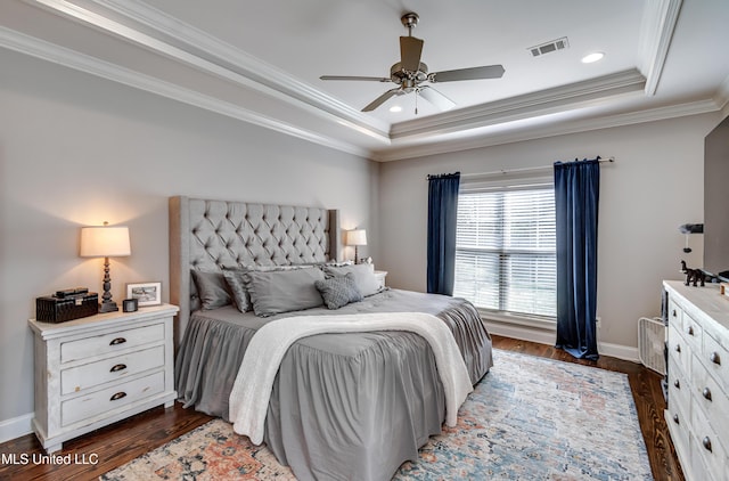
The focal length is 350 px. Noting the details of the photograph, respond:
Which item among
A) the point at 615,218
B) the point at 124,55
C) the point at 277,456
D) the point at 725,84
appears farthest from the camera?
the point at 615,218

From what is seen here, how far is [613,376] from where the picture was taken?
320 centimetres

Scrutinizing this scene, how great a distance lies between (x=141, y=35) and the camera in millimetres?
2170

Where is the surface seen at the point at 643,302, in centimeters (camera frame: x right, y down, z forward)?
(287, 64, 356)

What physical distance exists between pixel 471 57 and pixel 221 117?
2310 mm

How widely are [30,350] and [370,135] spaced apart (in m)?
3.66

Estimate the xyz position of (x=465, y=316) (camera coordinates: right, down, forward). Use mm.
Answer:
(866, 651, 2977)

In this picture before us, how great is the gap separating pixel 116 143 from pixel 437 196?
3.61 metres

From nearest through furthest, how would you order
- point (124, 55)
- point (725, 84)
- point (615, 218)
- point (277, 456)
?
point (277, 456), point (124, 55), point (725, 84), point (615, 218)

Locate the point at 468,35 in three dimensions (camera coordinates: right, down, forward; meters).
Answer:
(0.74, -1.45, 2.46)

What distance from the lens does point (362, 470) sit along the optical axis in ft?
5.50

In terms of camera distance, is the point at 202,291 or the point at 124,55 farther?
the point at 202,291

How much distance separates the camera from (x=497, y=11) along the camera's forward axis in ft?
7.19

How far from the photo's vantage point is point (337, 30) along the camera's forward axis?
93.4 inches

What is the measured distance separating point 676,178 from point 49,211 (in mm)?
5281

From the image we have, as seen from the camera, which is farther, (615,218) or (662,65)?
(615,218)

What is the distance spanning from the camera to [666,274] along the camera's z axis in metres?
3.43

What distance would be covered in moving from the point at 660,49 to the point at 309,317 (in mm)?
3001

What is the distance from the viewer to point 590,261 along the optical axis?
3.71 meters

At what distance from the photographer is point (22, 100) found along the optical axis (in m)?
2.22

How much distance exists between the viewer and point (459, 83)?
3.24 metres

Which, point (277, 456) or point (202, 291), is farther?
point (202, 291)

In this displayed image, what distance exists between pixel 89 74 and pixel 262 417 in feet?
8.73
